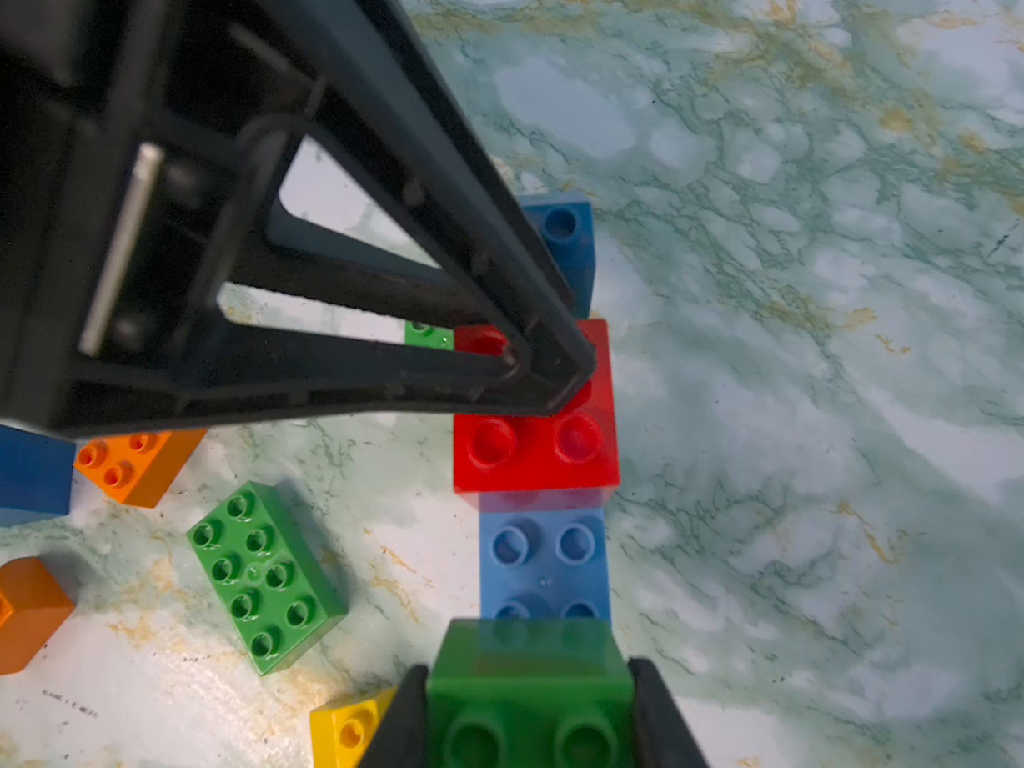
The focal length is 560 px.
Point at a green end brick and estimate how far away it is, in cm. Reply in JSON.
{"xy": [255, 557], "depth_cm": 21.7}
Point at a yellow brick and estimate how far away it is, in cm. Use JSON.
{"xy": [344, 727], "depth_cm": 18.7}
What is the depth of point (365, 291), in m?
0.11
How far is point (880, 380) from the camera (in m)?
0.23
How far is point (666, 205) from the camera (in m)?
0.27
